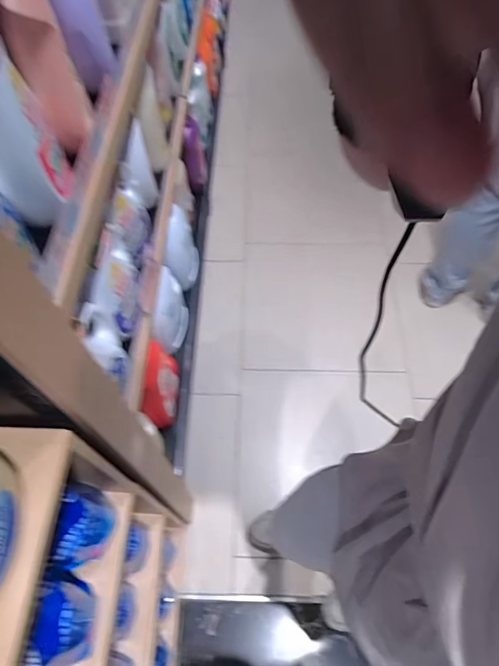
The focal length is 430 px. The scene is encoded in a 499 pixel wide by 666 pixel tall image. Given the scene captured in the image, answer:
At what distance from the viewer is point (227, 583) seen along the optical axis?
1.16 metres

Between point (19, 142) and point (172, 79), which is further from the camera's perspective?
point (172, 79)

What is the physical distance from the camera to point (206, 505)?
1251 millimetres

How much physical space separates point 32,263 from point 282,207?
5.236 ft

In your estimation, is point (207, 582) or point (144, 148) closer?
point (144, 148)

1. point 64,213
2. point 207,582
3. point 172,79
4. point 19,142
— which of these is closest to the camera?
point 19,142

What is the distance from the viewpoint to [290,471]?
1356mm

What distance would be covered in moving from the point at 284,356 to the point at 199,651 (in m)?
0.88

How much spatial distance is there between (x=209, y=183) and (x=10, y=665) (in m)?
1.64

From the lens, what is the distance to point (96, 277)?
0.78 meters

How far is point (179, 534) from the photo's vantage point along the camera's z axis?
119.3 cm

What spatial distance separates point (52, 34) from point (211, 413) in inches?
41.62

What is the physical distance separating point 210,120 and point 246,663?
1796 millimetres

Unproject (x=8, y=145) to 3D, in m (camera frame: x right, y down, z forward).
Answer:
(-0.281, -0.218, 0.504)

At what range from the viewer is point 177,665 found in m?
1.06

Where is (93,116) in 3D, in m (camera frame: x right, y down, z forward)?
(-0.246, -0.342, 0.681)

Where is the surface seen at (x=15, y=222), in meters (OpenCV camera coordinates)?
(-0.277, -0.131, 0.510)

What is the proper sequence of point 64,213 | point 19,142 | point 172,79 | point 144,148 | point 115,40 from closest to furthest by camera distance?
point 19,142 → point 64,213 → point 115,40 → point 144,148 → point 172,79

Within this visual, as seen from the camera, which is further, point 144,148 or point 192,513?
point 192,513

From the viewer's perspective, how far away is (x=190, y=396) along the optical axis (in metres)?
1.38

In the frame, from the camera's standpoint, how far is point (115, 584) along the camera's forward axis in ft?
2.07

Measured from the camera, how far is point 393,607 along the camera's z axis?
35.7cm

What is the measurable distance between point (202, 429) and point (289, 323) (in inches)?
22.00
